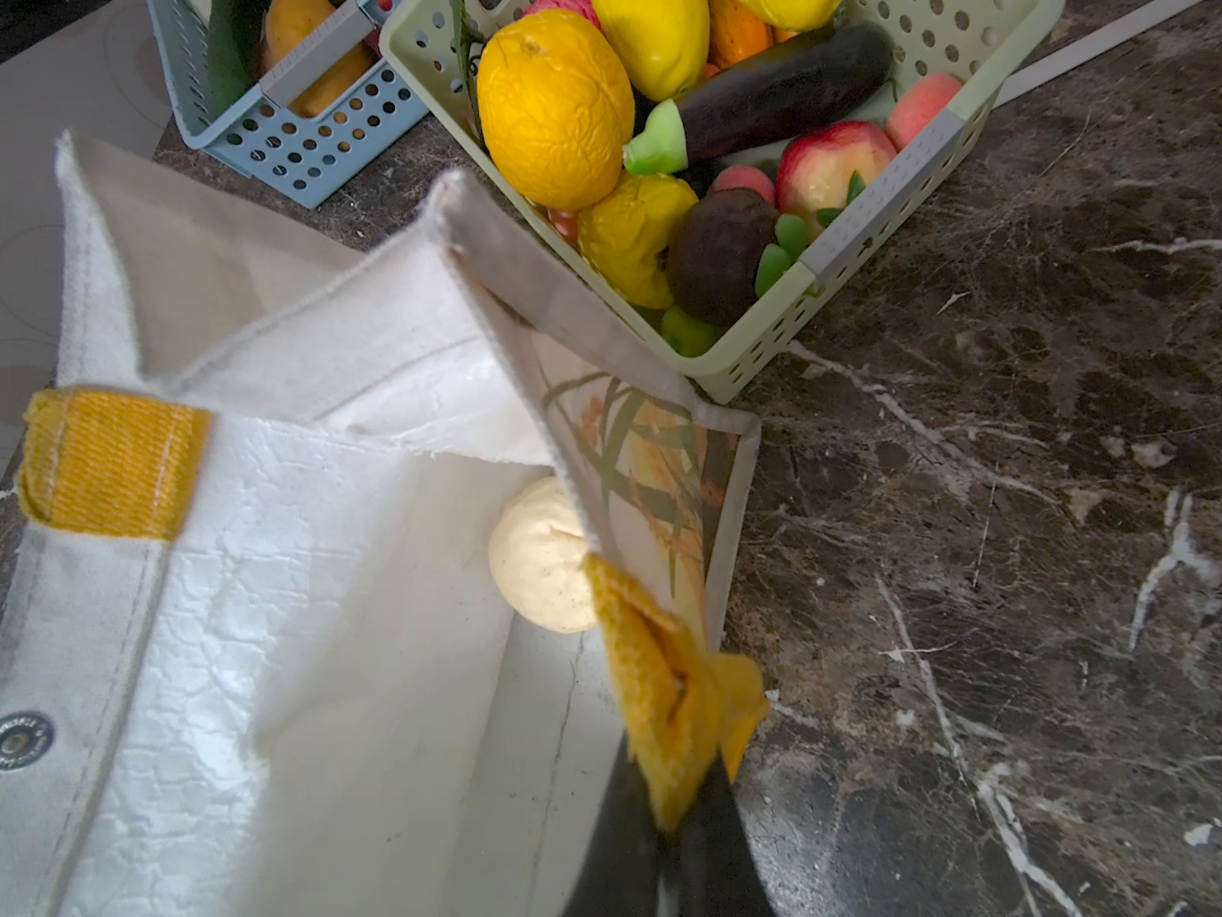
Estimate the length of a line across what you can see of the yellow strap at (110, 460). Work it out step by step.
Physical size ≈ 3.4 cm
Edges: (98, 534), (121, 394)
Size in the image = √((121 - 98)² + (534 - 394)²) = 142 px
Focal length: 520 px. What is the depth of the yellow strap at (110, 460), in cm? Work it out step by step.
Distance = focal length × physical size / size in the image = 520 × 3.4 / 142 = 12.5 cm
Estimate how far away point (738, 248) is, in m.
0.227
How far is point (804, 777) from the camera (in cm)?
25.0
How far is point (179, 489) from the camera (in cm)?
14.0
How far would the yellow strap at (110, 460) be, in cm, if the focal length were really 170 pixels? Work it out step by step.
Distance = focal length × physical size / size in the image = 170 × 3.4 / 142 = 4.1 cm
